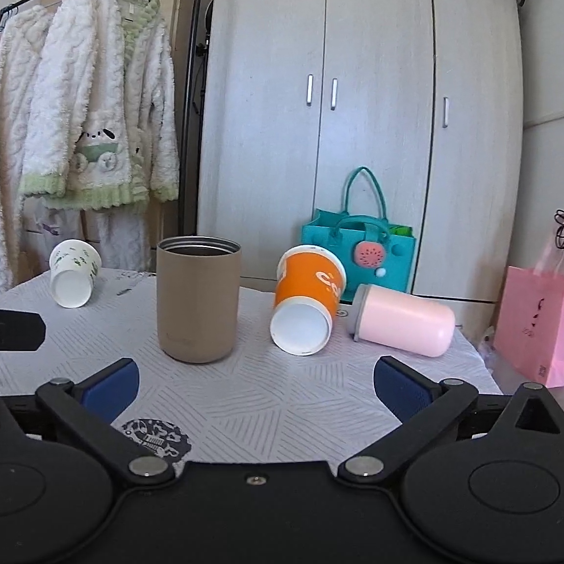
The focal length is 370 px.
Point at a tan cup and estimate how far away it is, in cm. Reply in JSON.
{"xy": [198, 298], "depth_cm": 29.9}
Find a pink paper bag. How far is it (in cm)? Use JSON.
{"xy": [538, 329], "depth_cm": 71.0}
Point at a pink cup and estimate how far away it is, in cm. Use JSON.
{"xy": [404, 319], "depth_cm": 35.8}
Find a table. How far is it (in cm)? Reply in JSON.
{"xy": [251, 393], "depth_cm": 28.8}
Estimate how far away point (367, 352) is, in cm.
36.7
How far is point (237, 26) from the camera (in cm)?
93.0
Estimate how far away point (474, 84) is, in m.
0.89
